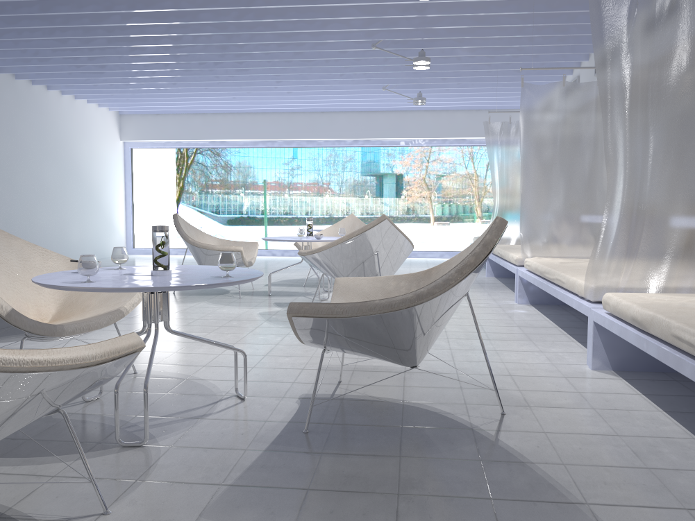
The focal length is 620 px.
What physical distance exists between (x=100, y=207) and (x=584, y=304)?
8.73m

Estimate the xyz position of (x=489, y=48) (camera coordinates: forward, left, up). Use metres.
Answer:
(6.56, -1.52, 2.26)

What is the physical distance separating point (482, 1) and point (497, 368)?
3.50 metres

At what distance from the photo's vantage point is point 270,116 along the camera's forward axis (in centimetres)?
1041

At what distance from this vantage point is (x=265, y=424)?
88.0 inches

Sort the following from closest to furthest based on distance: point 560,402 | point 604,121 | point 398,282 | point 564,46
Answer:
1. point 560,402
2. point 398,282
3. point 604,121
4. point 564,46

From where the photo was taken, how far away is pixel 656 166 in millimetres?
2994

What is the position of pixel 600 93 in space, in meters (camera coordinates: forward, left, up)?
(3.03, -1.25, 0.82)

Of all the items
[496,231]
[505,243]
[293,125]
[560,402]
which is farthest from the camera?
[293,125]

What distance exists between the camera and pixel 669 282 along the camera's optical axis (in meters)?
2.98

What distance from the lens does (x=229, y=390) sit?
2.66 m

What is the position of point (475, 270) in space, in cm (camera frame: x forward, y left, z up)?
(213, -44, -3)

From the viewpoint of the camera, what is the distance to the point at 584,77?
695 cm

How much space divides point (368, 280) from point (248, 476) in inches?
48.1

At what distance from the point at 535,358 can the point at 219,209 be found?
9972mm

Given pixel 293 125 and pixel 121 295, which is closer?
pixel 121 295

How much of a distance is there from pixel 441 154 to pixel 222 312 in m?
8.08

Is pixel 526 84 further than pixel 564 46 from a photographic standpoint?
No

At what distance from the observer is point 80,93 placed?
8.89 m

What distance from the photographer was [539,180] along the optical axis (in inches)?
204

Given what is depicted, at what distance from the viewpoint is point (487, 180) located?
38.9ft

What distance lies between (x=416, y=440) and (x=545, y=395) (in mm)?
793

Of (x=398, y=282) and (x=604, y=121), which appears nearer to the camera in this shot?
(x=398, y=282)
